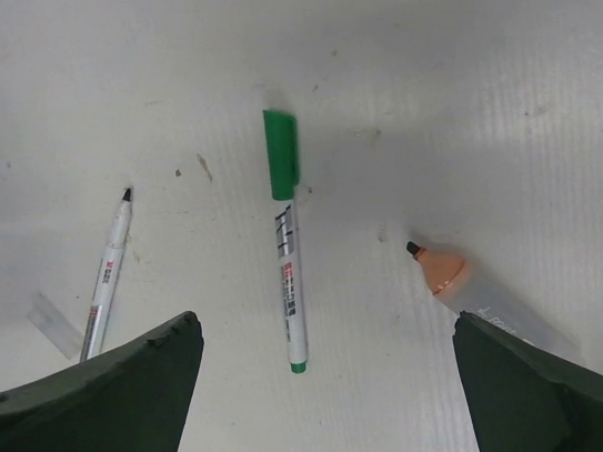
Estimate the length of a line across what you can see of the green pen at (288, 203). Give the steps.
Physical size ≈ 13.9 cm
Endpoints: (279, 111), (305, 369)
Size in pixels = √((305 - 279)² + (369 - 111)²) = 259 px
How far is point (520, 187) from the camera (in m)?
0.193
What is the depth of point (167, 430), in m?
0.116
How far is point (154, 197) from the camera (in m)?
0.235
